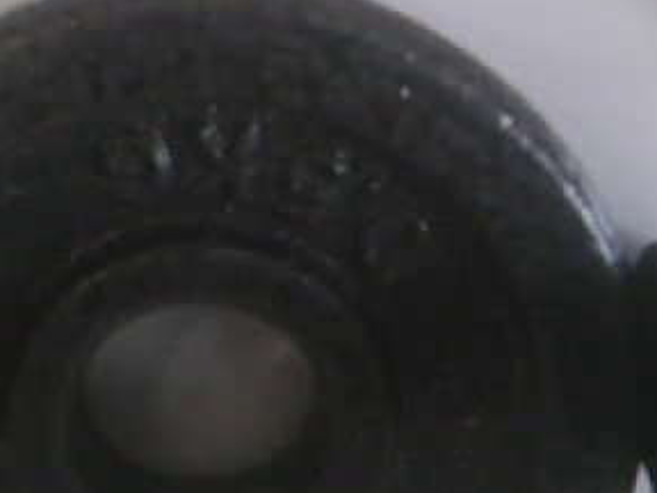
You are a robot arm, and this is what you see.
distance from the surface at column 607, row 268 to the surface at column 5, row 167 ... 5.5 cm
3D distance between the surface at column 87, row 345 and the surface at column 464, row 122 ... 3.9 cm
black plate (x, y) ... column 204, row 147
